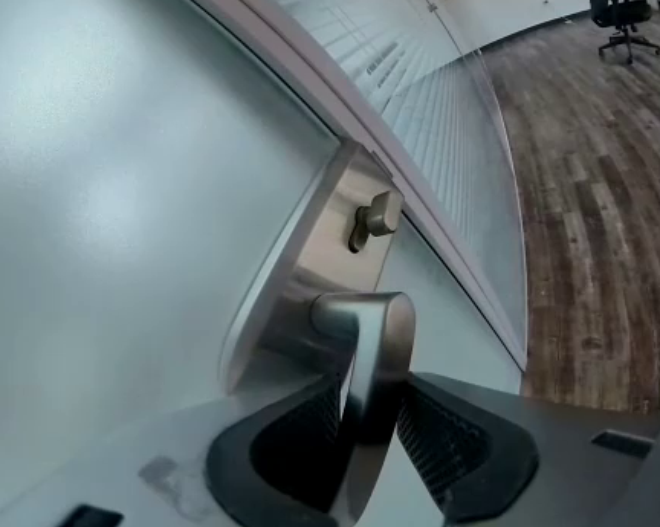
depth from camera for pixel [254, 107]
Use centimeters. Tell me briefly.
=> Close to 15.5 cm.
how far away is pixel [239, 167] from the camera in this shot
Use centimeters. Tell me briefly.
=> Somewhere near 14.8 cm.
I need to know if pixel [298, 107] is closer than 8 cm to the camera. Return a boolean.
=> False
What distance separates pixel [310, 280] from the camera in centimeters? Tell me briefly.
=> Looks like 13.2 cm.
Does the camera see pixel [168, 304] at a greater distance than pixel [504, 122]? Return a boolean.
=> False
Could you work out the distance between pixel [165, 138] and pixel [298, 107] in centimeters? Tell me briefly.
=> 11.0 cm or so.
What's the straight distance from pixel [504, 122] over to pixel [310, 280] in centimeters? Answer in a sentence.
=> The distance is about 207.6 cm.
Estimate the camera's range to pixel [165, 138]. Use centimeters. Tell me briefly.
=> About 11.8 cm.
